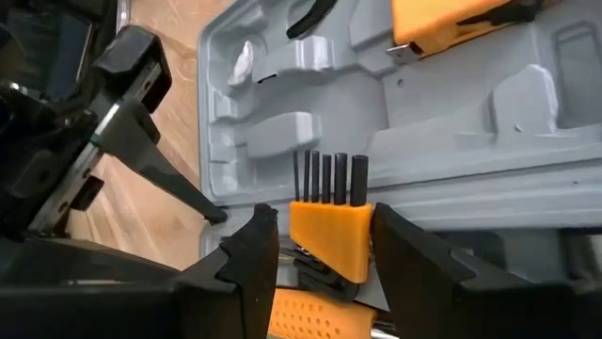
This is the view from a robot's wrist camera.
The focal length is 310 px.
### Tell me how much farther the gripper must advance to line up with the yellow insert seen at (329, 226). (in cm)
Approx. 0.7 cm

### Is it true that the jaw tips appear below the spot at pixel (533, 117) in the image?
Yes

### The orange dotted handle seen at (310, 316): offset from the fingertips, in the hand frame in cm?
Left 0.7 cm / down 5.1 cm / forward 0.6 cm

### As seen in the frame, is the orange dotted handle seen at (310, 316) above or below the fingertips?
Below

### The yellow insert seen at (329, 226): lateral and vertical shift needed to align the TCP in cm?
Left 0.0 cm / down 0.6 cm

